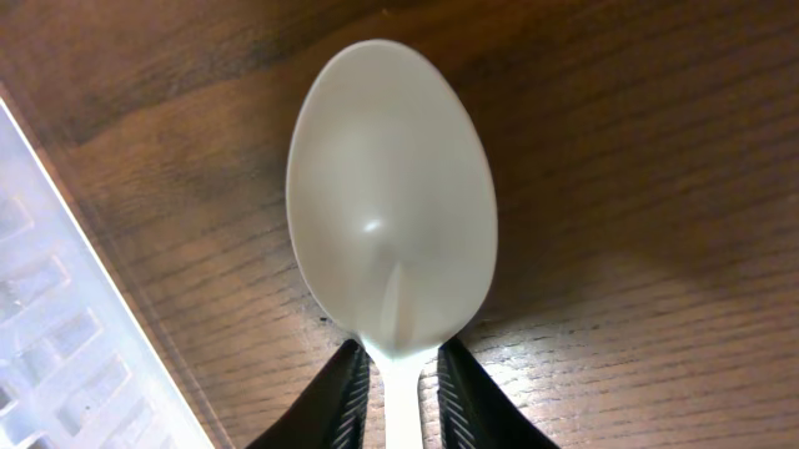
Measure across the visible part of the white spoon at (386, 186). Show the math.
Physical size: about 6.7 cm
Edge pixels: (357, 44), (424, 363)
Size in the image = sqrt((424 - 357)^2 + (363 - 44)^2) = 326 px
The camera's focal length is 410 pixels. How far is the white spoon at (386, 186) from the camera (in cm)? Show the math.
Distance = focal length * physical size / size in the image = 410 * 6.7 / 326 = 8.4 cm
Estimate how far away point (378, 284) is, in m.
0.084
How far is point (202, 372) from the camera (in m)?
0.109
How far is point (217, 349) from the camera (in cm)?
10.5
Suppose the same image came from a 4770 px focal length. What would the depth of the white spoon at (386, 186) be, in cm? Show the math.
Distance = focal length * physical size / size in the image = 4770 * 6.7 / 326 = 98.0 cm
